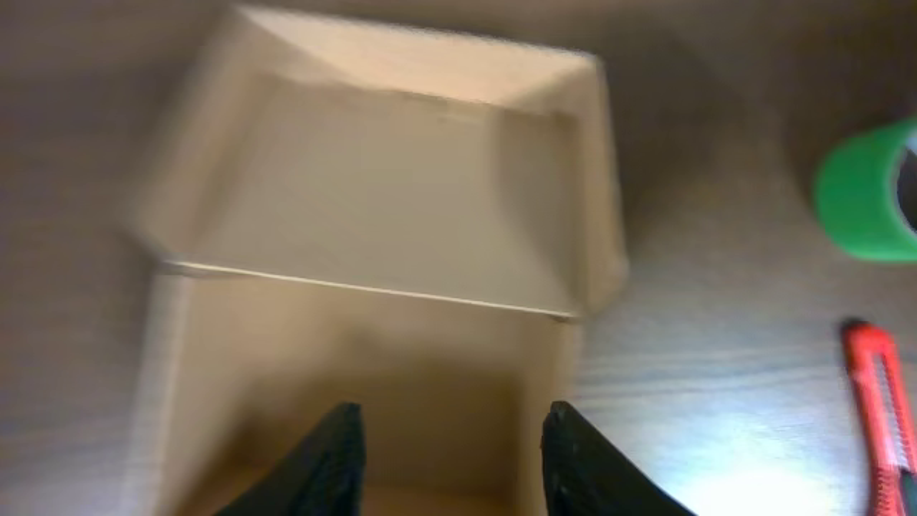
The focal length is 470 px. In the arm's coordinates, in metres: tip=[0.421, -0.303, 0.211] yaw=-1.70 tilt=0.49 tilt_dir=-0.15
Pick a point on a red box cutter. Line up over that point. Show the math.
Red box cutter: at (874, 364)
Going straight down, the gripper lands at: (454, 319)
Error right in the picture ≈ 0.281 m
Error up in the picture ≈ -0.026 m
Picture right, in the arm's axes = (cos(yaw), sin(yaw)) = (cos(-1.70), sin(-1.70)) = (-0.129, -0.992)
Picture up, in the arm's axes = (-sin(yaw), cos(yaw)) = (0.992, -0.129)
Move = error right * picture right + error up * picture up = 0.281 * (-0.129, -0.992) + (-0.026) * (0.992, -0.129) = (-0.062, -0.275) m
Target = tip + move = (0.421, -0.303) + (-0.062, -0.275) = (0.359, -0.578) m
Length of the move = sqrt((-0.062)^2 + (-0.275)^2) = 0.282 m
Already lined up (within 0.02 m)? 0.282 >= 0.02, so no
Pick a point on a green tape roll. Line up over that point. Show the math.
Green tape roll: at (867, 184)
Going straight down, the gripper lands at: (454, 319)
Error right in the picture ≈ 0.245 m
Error up in the picture ≈ 0.087 m
Picture right, in the arm's axes = (cos(yaw), sin(yaw)) = (cos(-1.70), sin(-1.70)) = (-0.129, -0.992)
Picture up, in the arm's axes = (-sin(yaw), cos(yaw)) = (0.992, -0.129)
Move = error right * picture right + error up * picture up = 0.245 * (-0.129, -0.992) + 0.087 * (0.992, -0.129) = (0.055, -0.254) m
Target = tip + move = (0.421, -0.303) + (0.055, -0.254) = (0.476, -0.557) m
Length of the move = sqrt(0.055^2 + (-0.254)^2) = 0.260 m
Already lined up (within 0.02 m)? 0.260 >= 0.02, so no
